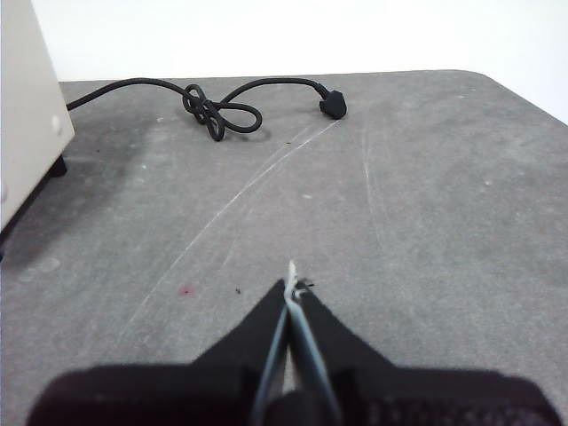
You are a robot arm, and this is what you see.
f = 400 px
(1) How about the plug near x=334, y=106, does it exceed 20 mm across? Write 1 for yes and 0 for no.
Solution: 1
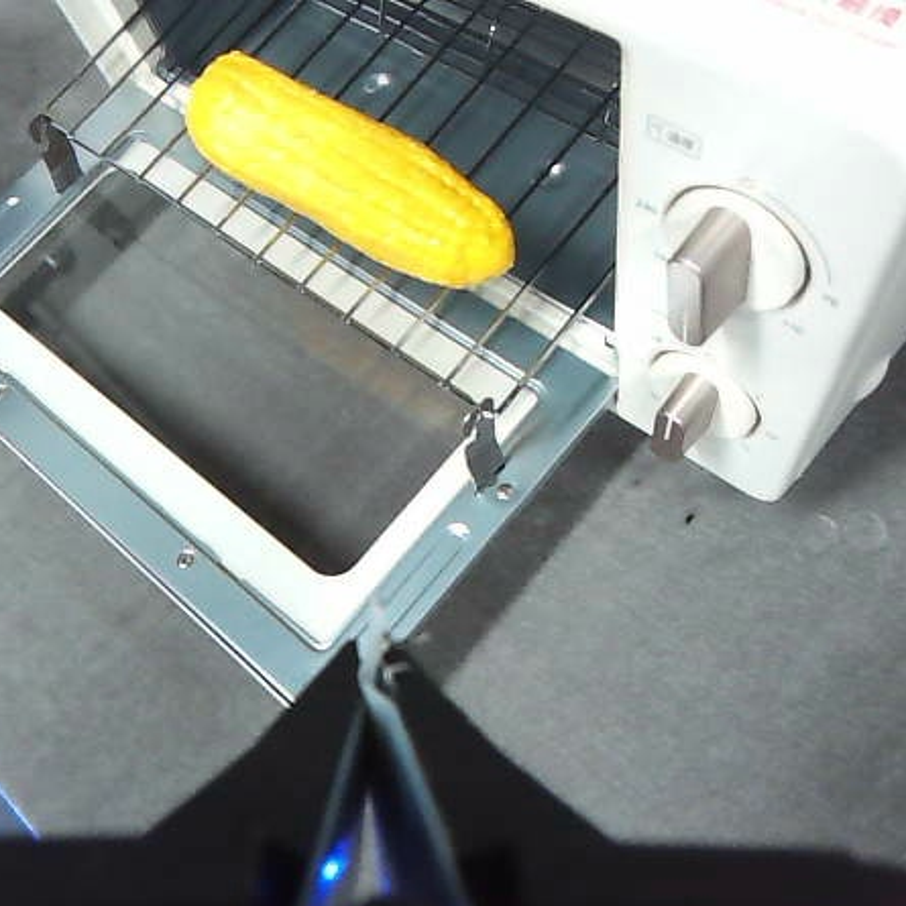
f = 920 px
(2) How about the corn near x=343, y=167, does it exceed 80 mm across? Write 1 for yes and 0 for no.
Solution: 0
